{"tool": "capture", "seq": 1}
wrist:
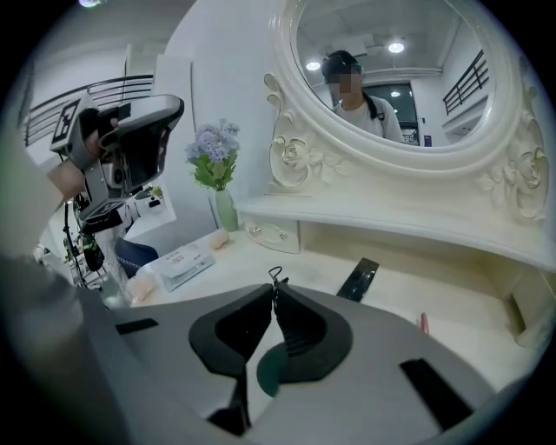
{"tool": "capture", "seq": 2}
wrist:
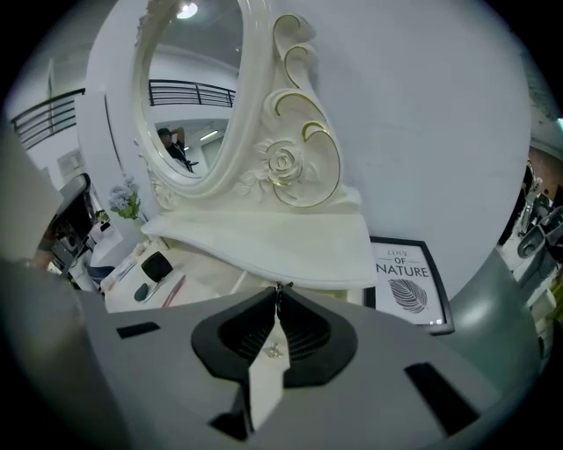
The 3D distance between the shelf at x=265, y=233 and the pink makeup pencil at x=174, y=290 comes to 26.1 centimeters.
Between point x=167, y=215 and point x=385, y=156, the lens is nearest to point x=385, y=156.
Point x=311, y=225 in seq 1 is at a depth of 24.8 centimeters.
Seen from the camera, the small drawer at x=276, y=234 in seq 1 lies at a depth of 24.9 centimeters.
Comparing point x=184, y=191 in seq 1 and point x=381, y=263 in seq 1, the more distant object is point x=184, y=191 in seq 1.
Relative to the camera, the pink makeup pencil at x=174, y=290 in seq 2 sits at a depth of 23.6 centimeters.
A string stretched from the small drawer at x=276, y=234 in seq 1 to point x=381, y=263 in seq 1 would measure 19.5 centimeters.
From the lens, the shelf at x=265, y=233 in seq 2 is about 21.8 centimeters away.
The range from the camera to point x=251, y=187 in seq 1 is 47.8 centimeters.
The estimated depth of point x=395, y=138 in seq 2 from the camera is 15.7 centimeters.
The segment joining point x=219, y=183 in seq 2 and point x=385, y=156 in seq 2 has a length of 32.2 centimeters.
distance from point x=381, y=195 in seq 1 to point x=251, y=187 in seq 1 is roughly 40.8 centimeters
